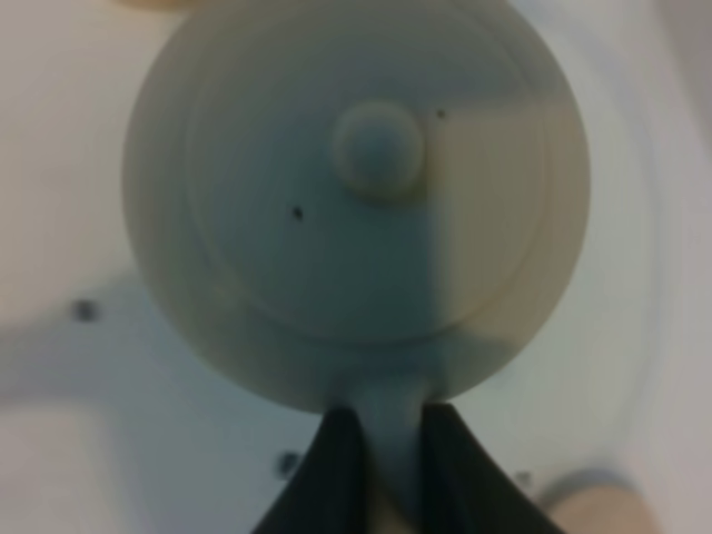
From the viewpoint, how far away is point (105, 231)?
20.0cm

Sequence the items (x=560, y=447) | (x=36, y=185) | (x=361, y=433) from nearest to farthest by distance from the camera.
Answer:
(x=361, y=433)
(x=36, y=185)
(x=560, y=447)

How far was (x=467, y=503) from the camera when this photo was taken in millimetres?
84

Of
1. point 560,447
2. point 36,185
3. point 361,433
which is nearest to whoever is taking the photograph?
point 361,433

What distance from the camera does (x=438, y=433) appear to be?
0.336 feet

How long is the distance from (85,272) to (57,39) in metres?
0.065

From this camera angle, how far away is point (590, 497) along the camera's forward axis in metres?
0.286

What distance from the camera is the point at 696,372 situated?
324 mm

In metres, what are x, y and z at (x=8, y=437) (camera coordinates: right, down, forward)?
(-0.096, 0.047, 0.188)

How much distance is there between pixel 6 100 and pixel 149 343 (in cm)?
7.9

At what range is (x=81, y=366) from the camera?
0.198 meters

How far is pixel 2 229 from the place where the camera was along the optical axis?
185mm

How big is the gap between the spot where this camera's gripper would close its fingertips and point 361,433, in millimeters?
15

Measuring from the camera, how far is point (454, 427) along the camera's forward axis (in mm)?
106

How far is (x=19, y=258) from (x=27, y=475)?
0.061 meters

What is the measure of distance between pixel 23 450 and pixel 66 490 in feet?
0.057

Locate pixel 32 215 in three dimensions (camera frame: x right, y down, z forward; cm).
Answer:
(-9.0, -1.5, 18.9)

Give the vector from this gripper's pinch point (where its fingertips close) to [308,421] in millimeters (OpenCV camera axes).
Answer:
(-20, 24, 117)

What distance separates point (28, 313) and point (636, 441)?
0.254 metres

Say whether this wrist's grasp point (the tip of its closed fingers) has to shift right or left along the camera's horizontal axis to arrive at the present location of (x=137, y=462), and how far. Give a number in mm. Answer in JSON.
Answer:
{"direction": "left", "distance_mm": 70}

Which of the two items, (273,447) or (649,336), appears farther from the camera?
(649,336)

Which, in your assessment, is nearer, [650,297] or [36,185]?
[36,185]

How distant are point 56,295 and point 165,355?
0.037 m

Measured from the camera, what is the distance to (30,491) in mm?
193

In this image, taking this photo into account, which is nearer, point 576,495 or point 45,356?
point 45,356

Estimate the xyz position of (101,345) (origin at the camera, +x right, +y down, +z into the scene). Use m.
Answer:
(-0.076, 0.023, 0.201)

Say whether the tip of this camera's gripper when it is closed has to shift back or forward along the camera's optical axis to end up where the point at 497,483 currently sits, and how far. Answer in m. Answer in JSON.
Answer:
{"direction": "back", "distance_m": 0.031}
